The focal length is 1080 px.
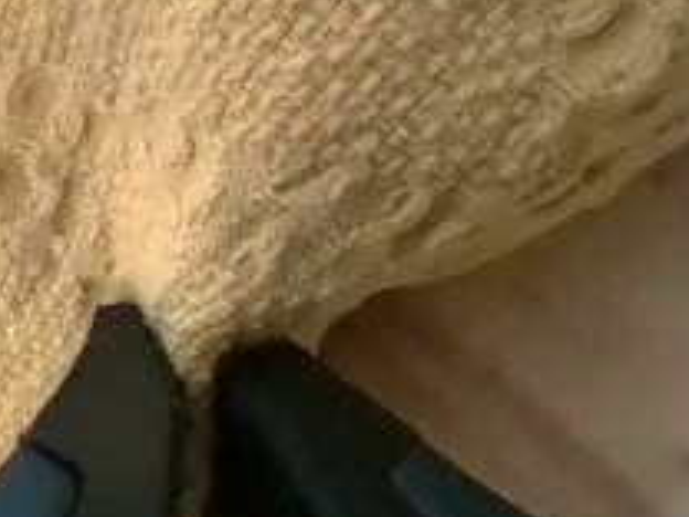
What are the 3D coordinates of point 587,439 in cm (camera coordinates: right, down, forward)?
(2.6, 2.0, 13.1)

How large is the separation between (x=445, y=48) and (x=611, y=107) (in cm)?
1.5

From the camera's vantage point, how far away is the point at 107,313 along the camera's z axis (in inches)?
3.86

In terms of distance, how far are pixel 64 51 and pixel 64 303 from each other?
2.6 centimetres

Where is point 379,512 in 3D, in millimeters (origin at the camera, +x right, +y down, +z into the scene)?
(2, 15, 68)

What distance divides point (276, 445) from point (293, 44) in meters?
0.036

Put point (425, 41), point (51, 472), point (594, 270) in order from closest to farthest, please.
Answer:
point (51, 472) < point (425, 41) < point (594, 270)

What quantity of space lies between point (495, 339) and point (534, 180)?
0.044 m

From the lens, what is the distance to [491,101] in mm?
96

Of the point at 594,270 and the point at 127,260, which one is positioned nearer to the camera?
the point at 127,260

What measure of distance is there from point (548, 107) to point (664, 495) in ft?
0.164

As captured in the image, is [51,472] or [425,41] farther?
[425,41]

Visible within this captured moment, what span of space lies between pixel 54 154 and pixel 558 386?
0.064 m

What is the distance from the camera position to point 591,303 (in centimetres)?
13.3

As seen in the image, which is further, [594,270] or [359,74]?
[594,270]

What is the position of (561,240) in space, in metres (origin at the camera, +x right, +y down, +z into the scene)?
(0.025, -0.002, 0.137)

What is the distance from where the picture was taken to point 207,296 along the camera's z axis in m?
0.096

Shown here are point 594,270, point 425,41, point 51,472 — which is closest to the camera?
point 51,472

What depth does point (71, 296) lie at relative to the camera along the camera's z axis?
109 mm

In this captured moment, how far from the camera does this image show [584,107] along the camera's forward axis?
9.7 centimetres

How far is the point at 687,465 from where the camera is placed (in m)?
0.124

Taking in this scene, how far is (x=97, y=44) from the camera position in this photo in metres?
0.103

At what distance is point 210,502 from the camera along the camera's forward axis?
0.318 feet
